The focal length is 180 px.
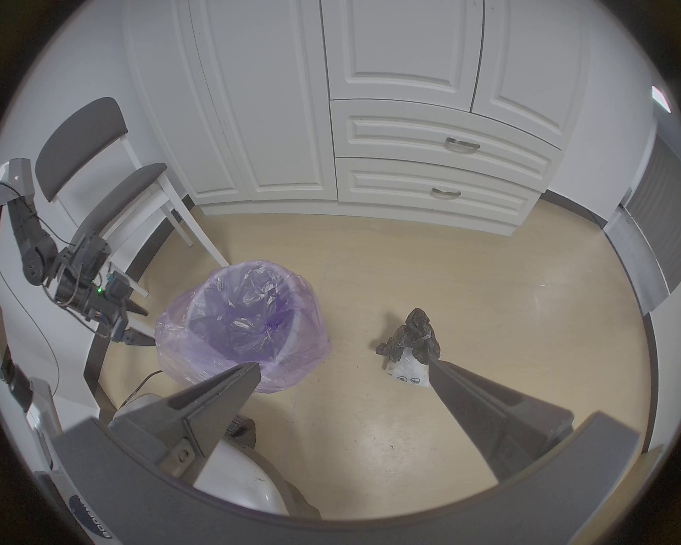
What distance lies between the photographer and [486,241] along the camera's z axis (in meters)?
0.65

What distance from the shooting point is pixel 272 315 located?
34.2 cm

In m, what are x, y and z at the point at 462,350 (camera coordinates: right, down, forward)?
(0.338, 0.212, 0.431)

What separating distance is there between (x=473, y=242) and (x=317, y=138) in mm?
703

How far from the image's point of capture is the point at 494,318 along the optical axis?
1.539 feet

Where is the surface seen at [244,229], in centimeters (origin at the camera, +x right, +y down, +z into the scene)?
(-44.1, -20.2, 78.0)

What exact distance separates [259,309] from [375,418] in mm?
367

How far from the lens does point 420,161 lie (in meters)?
0.51

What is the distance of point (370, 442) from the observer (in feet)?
1.09

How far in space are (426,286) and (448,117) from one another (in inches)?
20.10

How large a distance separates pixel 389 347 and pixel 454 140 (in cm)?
59.1

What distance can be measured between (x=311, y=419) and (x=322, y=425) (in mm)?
29

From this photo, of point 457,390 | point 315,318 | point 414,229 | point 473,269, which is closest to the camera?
point 457,390

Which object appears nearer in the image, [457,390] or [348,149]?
[457,390]

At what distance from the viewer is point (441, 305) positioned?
513 millimetres

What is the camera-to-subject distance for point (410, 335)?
36.3cm

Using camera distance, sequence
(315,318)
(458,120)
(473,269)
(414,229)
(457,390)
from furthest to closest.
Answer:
(414,229)
(473,269)
(458,120)
(315,318)
(457,390)

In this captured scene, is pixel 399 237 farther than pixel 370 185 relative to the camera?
Yes

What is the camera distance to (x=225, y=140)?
521 millimetres

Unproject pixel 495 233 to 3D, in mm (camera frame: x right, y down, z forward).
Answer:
(693, -176, 665)

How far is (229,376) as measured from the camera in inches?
2.68

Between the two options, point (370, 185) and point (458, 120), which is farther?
point (370, 185)

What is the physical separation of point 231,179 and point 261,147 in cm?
22.7
